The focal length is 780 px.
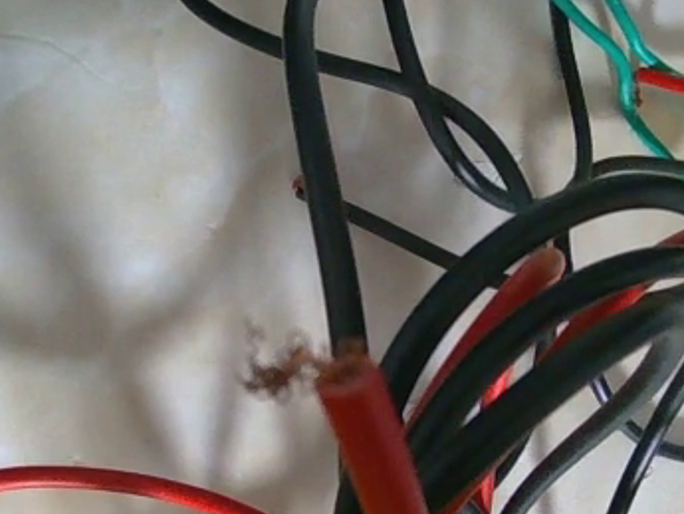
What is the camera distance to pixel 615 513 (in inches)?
5.92

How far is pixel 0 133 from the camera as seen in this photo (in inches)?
5.08

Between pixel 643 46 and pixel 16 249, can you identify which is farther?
pixel 643 46

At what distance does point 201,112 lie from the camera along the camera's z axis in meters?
0.141

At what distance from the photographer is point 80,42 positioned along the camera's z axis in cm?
13.6

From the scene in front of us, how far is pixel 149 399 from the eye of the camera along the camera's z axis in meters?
0.129

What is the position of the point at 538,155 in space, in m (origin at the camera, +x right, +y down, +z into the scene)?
(0.041, -0.021, 0.163)

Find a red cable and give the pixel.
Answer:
(379, 509)

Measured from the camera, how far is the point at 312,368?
0.137m

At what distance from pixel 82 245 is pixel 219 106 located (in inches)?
1.37

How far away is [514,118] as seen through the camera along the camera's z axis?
163 millimetres

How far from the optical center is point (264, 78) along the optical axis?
0.146 metres

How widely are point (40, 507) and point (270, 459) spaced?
3.7 centimetres

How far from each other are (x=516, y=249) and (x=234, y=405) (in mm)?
76

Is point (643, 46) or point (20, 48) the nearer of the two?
point (20, 48)

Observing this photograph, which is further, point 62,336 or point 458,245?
point 458,245

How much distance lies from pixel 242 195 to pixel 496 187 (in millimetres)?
51

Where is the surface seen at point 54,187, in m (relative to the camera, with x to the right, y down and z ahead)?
(-0.047, -0.011, 0.130)
